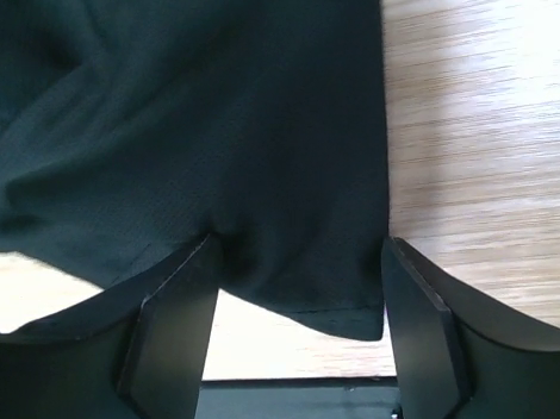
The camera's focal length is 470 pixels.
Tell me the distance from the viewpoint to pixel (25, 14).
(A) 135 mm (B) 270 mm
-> (A)
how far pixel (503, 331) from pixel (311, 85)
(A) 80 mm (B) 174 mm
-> (A)
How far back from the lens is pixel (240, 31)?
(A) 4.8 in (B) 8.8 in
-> (A)
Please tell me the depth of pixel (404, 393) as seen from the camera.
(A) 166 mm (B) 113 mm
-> (B)
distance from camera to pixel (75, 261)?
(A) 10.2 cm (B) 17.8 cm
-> (B)
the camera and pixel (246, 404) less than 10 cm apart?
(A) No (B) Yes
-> (A)
